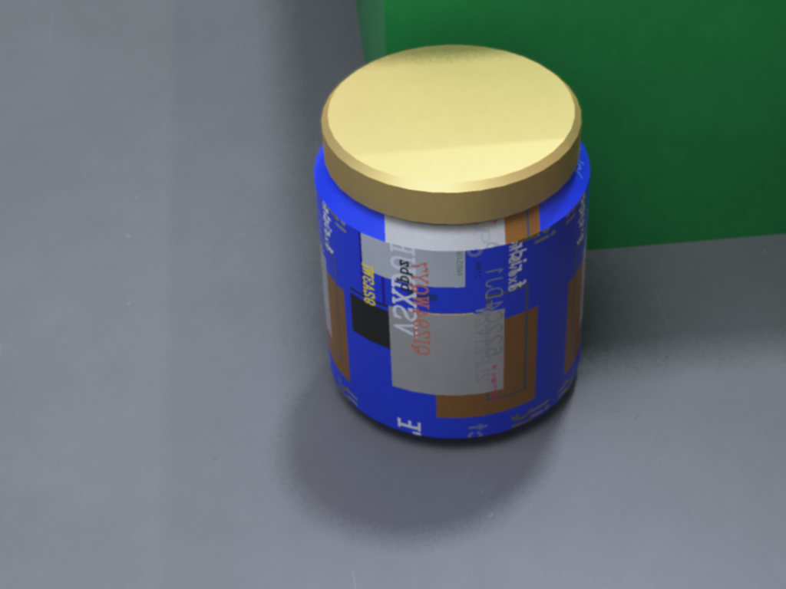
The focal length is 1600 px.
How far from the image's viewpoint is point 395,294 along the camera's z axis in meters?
0.463

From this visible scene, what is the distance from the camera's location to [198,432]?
510 mm

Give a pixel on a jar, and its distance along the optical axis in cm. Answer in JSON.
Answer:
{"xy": [453, 238], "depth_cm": 44.8}

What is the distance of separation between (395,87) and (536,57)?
6.5 centimetres

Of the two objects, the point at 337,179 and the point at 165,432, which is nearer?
the point at 337,179

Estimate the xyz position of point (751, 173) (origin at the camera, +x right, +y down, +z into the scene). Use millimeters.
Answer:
(125, -42, 558)

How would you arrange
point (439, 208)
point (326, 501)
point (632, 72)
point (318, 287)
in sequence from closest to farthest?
point (439, 208) < point (326, 501) < point (632, 72) < point (318, 287)

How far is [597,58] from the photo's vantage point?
0.522m

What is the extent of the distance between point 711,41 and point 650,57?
0.066 feet

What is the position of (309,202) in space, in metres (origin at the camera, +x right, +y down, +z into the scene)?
(-0.031, -0.035, 0.602)

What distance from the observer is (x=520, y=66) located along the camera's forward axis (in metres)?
0.483

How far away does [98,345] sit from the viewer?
54.4 centimetres

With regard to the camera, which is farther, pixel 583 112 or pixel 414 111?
pixel 583 112

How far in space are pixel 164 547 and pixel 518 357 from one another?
0.119 metres

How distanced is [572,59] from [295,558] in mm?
184

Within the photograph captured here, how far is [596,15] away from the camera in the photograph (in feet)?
1.680

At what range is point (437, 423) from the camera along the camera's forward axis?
49.2 centimetres

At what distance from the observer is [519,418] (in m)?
0.497
